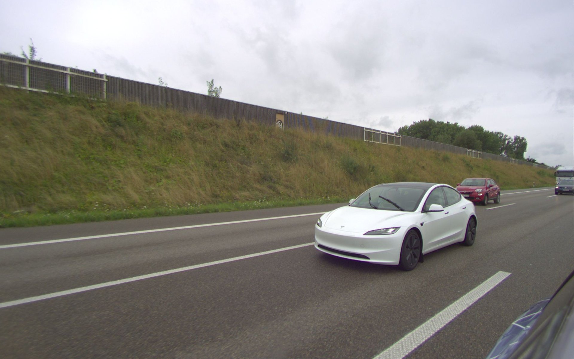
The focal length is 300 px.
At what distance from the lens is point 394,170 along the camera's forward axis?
108 feet

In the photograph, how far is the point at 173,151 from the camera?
19.3m

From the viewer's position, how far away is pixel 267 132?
27.9 m

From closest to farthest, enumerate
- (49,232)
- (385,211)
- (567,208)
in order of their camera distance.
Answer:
(385,211) < (49,232) < (567,208)

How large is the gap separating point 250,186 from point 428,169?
31666 mm

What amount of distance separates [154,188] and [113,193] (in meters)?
1.85

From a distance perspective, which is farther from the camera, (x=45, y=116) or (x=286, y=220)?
(x=45, y=116)

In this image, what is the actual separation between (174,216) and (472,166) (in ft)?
205

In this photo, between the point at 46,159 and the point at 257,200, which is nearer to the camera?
the point at 46,159

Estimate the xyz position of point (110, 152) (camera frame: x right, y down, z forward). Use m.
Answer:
(-9.65, -1.28, 16.55)

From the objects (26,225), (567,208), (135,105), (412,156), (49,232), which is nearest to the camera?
(49,232)

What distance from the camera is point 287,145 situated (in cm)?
2543

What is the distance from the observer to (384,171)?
3232 centimetres

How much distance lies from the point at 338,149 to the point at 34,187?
83.5ft

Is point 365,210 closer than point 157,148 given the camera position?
Yes

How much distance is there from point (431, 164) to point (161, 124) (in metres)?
38.6

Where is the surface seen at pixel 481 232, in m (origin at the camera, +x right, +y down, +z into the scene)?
(5.50, 1.50, 8.22)

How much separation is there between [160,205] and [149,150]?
16.7 feet

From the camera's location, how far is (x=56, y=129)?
15966mm

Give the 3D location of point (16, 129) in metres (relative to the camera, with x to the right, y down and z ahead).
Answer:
(-13.37, -2.25, 14.88)

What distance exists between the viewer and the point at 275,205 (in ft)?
51.3

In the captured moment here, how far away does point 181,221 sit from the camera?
32.3 ft

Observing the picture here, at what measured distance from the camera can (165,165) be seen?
1752 centimetres
